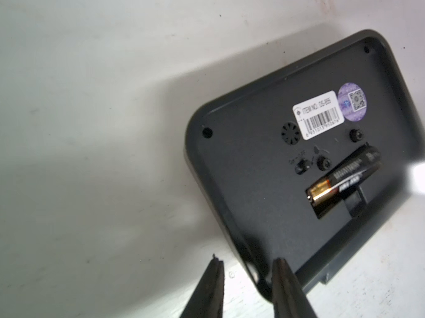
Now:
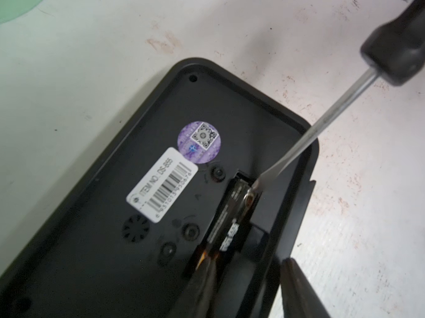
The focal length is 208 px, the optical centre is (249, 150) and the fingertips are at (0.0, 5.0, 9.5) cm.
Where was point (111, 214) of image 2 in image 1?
[279, 110]
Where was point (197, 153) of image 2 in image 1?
[348, 109]
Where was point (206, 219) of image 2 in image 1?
[335, 160]
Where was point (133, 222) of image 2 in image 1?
[289, 128]
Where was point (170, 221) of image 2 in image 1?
[313, 145]
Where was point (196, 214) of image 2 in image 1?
[330, 153]
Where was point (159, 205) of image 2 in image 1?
[311, 128]
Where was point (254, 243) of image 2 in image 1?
[354, 202]
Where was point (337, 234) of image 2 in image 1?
[374, 243]
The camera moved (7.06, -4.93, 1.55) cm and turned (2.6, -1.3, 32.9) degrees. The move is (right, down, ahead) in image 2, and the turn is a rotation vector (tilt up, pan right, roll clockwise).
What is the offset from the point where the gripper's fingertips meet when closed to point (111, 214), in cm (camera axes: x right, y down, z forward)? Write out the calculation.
Same point in image 1: (279, 110)
Lens distortion: small
Without the rotation = (279, 110) rotated by (-2.6, 1.3, -32.9) degrees = (260, 108)
Parallax in x = 260 − 111 = 149 px
Pixels from centre = 260 − 249 = 11 px
Depth = (focal length × move right − pixels from centre × move ahead) / parallax = (208 × 7.06 − 11 × 1.55) / 149 = (1468.48 − 17.05) / 149 = 1451.43 / 149 = 9.7 cm
Right of the camera ≈ -6.5 cm
Down from the camera ≈ 2.8 cm
Offset = (right, down, depth) − fingertips = (-6.5, 2.8, 9.7) − (0.0, 5.0, 9.5) = (-6.5, -2.2, 0.2) cm
Would closing now pinch that exact spot? no
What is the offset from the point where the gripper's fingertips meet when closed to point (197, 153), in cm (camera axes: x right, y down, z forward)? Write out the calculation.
Same point in image 1: (348, 109)
Lens distortion: small
Without the rotation = (348, 109) rotated by (-2.6, 1.3, -32.9) degrees = (317, 70)
Parallax in x = 317 − 197 = 120 px
Pixels from centre = 317 − 249 = 68 px
Depth = (focal length × move right − pixels from centre × move ahead) / parallax = (208 × 7.06 − 68 × 1.55) / 120 = (1468.48 − 105.4) / 120 = 1363.08 / 120 = 11.4 cm
Right of the camera = (x − centre x) × depth / focal length = (197 − 249) × 11.4 / 208 = -2.9 cm
Down from the camera = (y − centre y) × depth / focal length = (153 − 150) × 11.4 / 208 = 0.2 cm
Offset = (right, down, depth) − fingertips = (-2.9, 0.2, 11.4) − (0.0, 5.0, 9.5) = (-2.9, -4.8, 1.9) cm
Would closing now pinch that exact spot? no
